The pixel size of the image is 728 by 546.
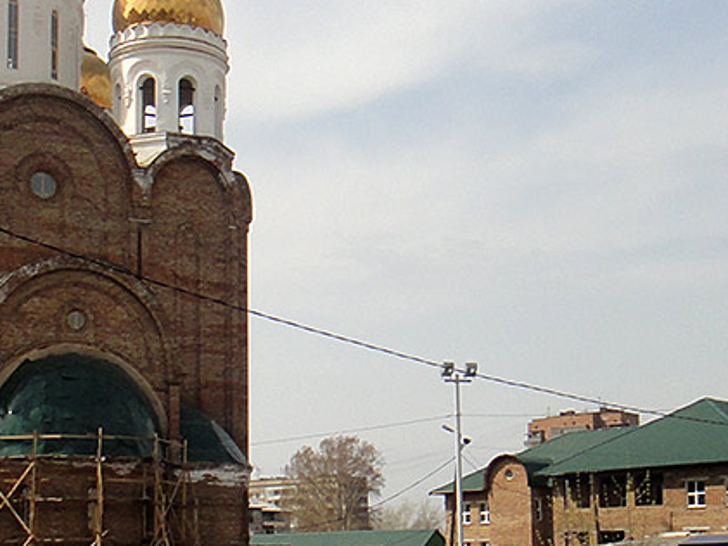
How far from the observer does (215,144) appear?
132 ft

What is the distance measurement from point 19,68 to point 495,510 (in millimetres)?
22340

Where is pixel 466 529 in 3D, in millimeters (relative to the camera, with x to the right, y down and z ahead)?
(3495, 8843, 54057)

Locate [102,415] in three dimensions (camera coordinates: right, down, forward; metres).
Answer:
(-5.54, 3.02, 32.62)

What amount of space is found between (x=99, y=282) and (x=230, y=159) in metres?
6.93

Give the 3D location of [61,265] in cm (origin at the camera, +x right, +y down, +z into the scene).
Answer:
(-685, -17, 3463)

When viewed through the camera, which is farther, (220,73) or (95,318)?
(220,73)

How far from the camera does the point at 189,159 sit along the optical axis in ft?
130

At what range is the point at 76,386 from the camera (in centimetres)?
3293

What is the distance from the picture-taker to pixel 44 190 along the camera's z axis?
121ft

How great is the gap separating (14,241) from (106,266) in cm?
245

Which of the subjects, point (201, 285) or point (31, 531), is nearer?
point (31, 531)

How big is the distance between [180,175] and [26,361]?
7874 mm

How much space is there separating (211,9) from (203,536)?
50.0 ft

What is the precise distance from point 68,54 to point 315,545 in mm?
23299

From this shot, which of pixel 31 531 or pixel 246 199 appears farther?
pixel 246 199

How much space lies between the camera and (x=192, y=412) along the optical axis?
1483 inches

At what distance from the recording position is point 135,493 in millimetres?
32403

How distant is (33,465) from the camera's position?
31.1m

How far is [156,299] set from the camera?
38463mm

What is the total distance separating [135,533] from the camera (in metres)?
32.4
